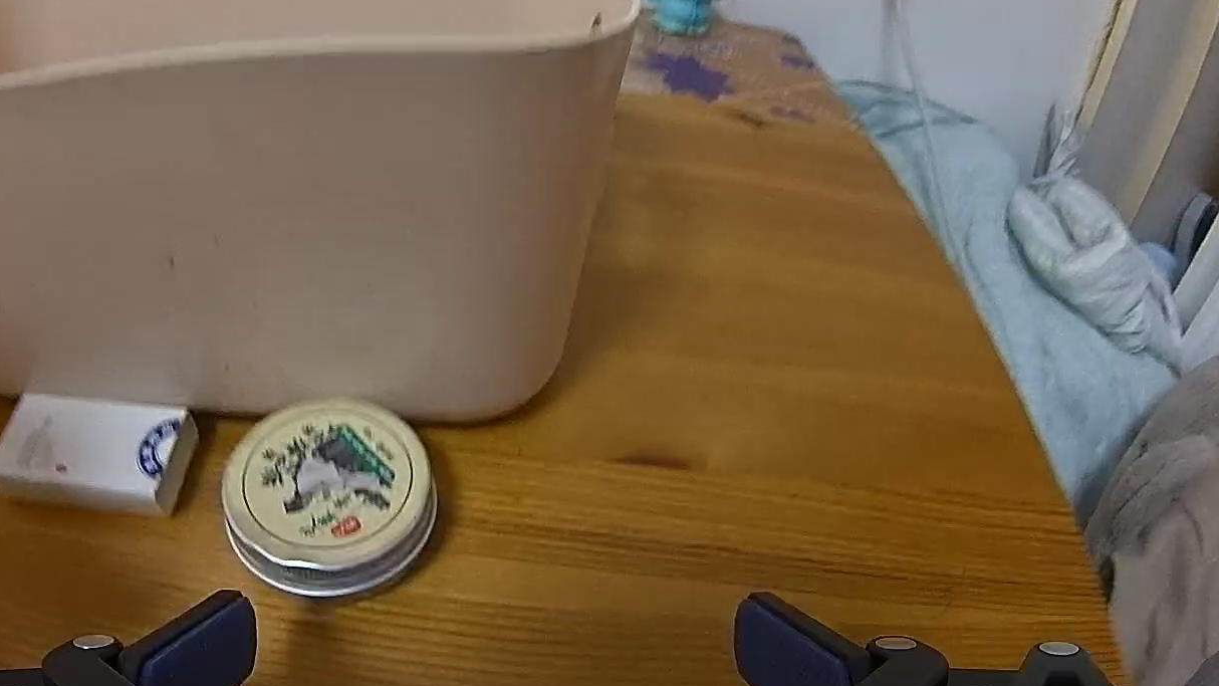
[request] Would the round tin at column 330, row 505 mostly fit inside a crop of the image's right half?
[reply] No.
[request] If the round tin at column 330, row 505 were pushed to the left in the image, would it end up nearer the photo's centre?
[reply] No.
